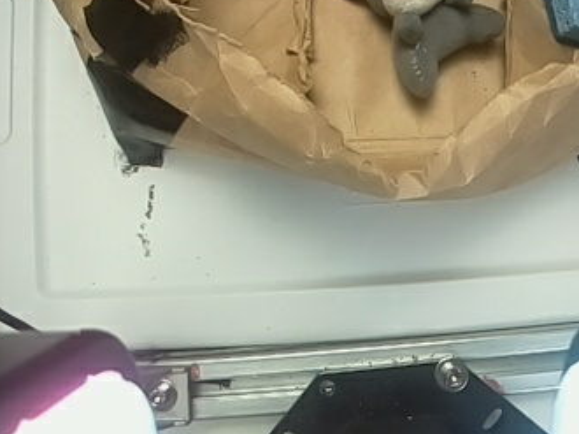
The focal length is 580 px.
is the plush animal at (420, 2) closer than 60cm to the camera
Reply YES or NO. YES
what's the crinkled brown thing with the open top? a paper bag
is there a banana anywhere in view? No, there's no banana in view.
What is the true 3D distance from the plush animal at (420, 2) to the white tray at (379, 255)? 11.6cm
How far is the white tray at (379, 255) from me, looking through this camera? 27.2cm
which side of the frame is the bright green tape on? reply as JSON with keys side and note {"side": "left", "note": "the tape is black, not bright green"}
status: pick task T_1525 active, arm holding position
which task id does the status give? The status gives task T_1525.
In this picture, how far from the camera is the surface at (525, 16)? 26.2cm
